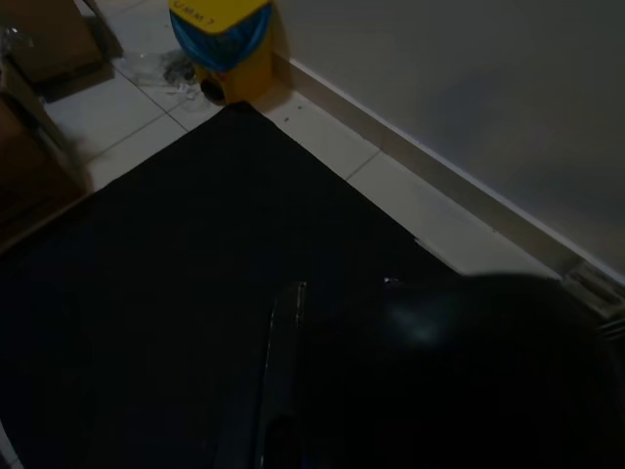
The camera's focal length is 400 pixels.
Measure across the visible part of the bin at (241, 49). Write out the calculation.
Actual size ≈ 24.0 cm
Endpoints: (185, 52), (274, 48)
Size in pixels = sqrt((274 - 185)^2 + (52 - 48)^2) = 89 px
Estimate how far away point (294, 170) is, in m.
1.032
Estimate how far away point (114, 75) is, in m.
1.207
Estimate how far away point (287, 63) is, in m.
1.126
